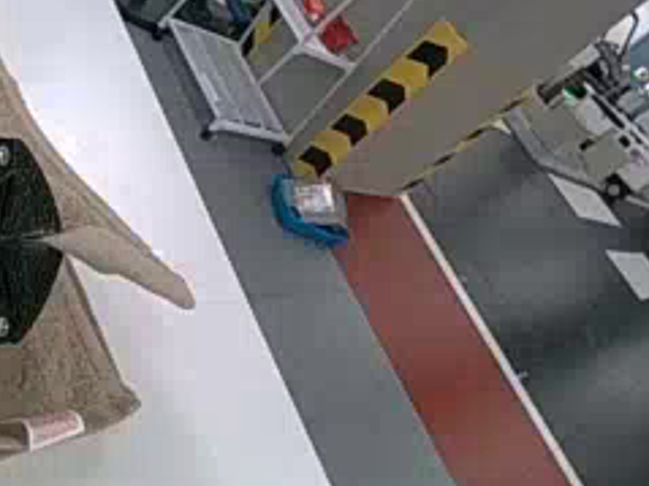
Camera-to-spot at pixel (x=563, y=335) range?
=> 143.2 inches
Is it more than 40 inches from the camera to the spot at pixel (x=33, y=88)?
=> no
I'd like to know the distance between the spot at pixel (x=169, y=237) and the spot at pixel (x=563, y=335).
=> 141.5 inches
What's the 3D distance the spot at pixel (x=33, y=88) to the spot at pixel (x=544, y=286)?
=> 152.5 inches
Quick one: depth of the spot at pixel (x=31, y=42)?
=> 16.7 inches
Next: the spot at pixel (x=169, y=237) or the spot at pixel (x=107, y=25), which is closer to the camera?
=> the spot at pixel (x=169, y=237)
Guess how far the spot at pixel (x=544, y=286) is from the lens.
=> 154.0 inches
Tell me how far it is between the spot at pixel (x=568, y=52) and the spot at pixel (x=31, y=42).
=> 94.6 inches
